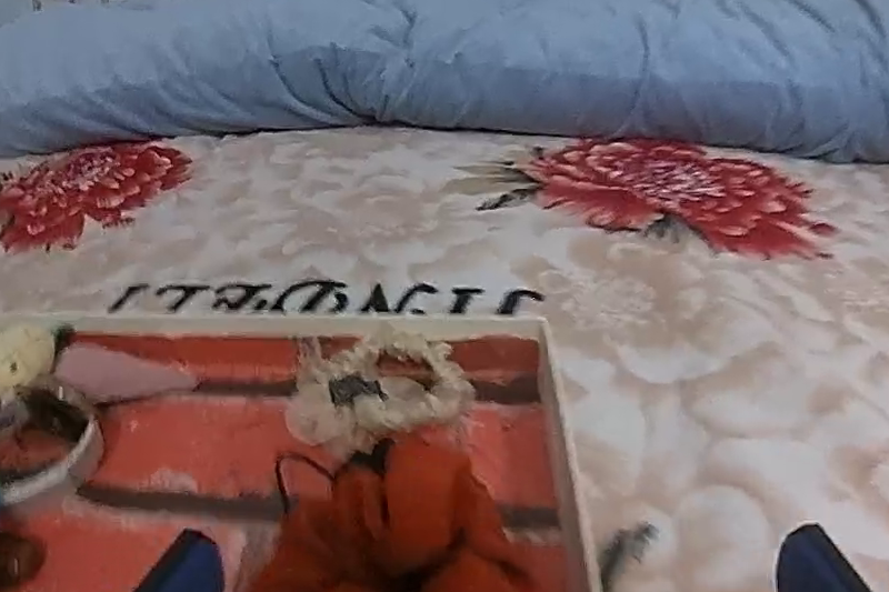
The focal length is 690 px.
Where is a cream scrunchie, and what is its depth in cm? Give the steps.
Position in the image: (342, 407)
Edge pixels: (288, 408), (460, 368)
Apparent size = sqrt((460 - 288)**2 + (408 - 368)**2) = 177 px
True size ~ 8.3 cm
Depth = focal length * true size / apparent size = 690 * 8.3 / 177 = 32.4 cm
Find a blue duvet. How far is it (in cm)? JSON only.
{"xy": [818, 71], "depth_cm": 63.6}
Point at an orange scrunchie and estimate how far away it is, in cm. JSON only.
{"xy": [392, 587], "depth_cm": 19.4}
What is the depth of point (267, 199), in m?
0.539
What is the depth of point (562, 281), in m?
0.429
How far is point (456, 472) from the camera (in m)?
0.211
